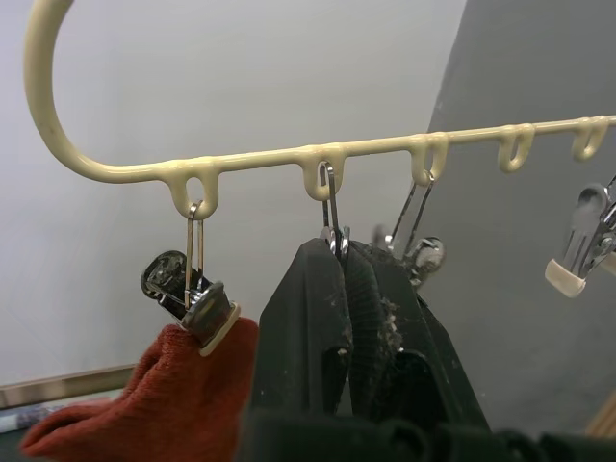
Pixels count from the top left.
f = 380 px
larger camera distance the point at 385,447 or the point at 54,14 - The point at 54,14.
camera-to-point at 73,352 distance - 33.2 inches.
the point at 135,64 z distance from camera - 25.0 inches.
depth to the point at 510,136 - 5.2 inches.
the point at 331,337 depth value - 2.5 inches.
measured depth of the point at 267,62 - 28.2 inches.
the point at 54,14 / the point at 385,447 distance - 3.7 inches.
